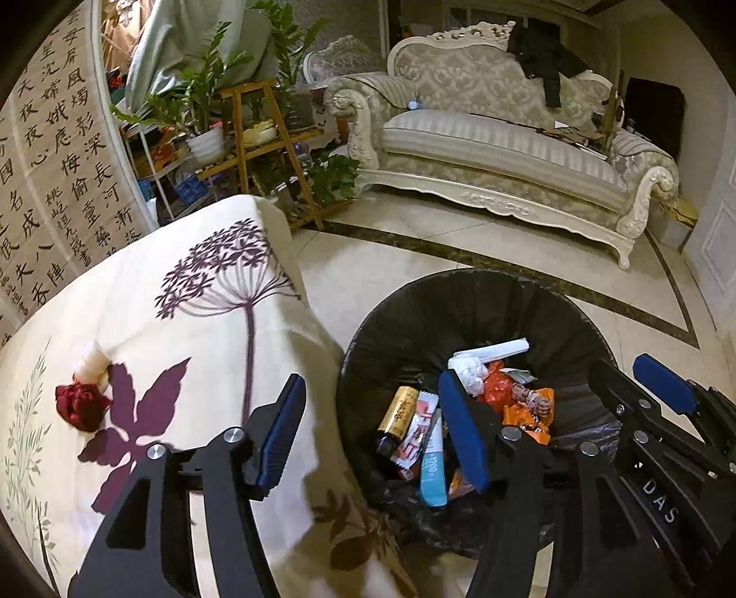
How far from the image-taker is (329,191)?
1190mm

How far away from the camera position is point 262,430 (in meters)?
0.080

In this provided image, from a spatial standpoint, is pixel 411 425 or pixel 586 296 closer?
pixel 411 425

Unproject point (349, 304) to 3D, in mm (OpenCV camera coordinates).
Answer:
(-77, -18, 1008)

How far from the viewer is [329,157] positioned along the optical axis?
4.000ft

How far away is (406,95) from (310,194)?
898 millimetres

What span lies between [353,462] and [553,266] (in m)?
1.281

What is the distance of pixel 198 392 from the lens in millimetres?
133

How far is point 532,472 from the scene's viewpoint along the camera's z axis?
56mm

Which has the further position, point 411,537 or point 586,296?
point 586,296

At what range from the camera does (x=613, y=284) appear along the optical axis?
0.999 m

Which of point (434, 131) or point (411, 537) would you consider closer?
point (411, 537)

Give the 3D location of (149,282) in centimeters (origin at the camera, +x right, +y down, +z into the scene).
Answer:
(-20.9, -2.6, 20.5)

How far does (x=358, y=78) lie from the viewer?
3.382 ft

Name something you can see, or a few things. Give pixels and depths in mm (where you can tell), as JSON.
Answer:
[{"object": "red crumpled scrap", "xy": [80, 406]}, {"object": "wooden plant stand", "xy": [241, 145], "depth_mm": 833}, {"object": "cream sofa", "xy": [497, 156], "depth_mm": 1023}, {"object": "white crumpled scrap", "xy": [92, 366]}, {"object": "yellow bottle", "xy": [397, 413], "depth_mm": 236}, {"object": "table", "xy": [193, 322], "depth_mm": 167}]

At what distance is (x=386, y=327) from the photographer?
0.876 feet

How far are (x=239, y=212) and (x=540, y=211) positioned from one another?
1.351m

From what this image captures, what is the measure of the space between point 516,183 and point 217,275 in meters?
1.330
